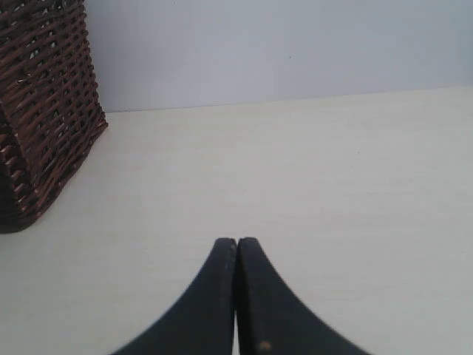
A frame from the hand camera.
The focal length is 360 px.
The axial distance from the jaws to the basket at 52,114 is 35.4 cm.
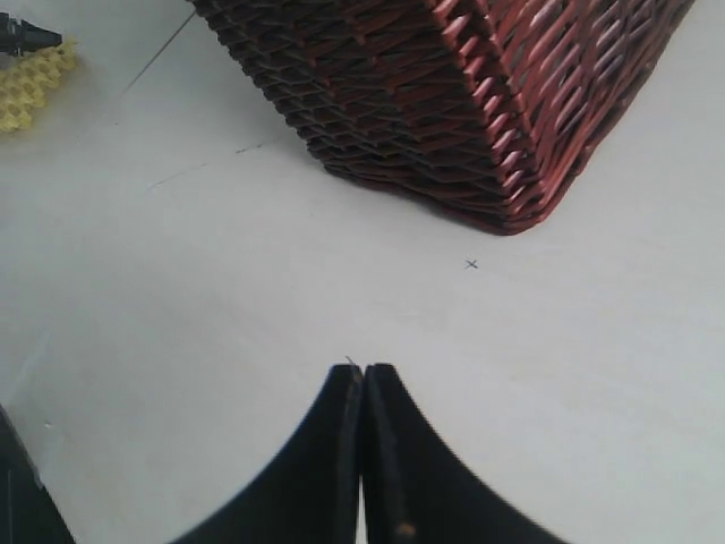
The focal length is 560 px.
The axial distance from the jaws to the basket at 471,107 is 18.5 cm.
